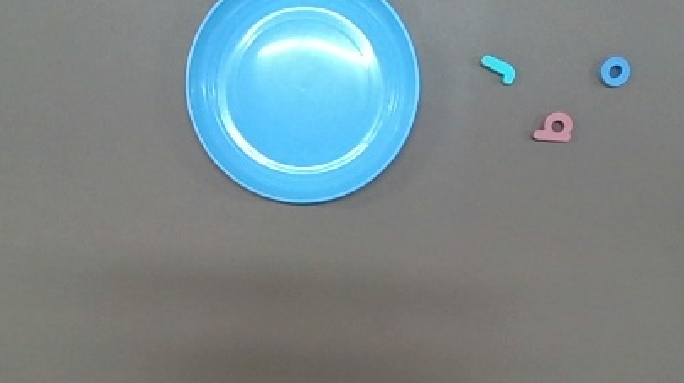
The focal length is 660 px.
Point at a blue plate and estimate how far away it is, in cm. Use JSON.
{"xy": [303, 63], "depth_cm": 56.6}
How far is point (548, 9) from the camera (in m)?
0.56
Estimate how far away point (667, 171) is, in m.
0.58
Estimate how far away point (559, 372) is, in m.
0.62
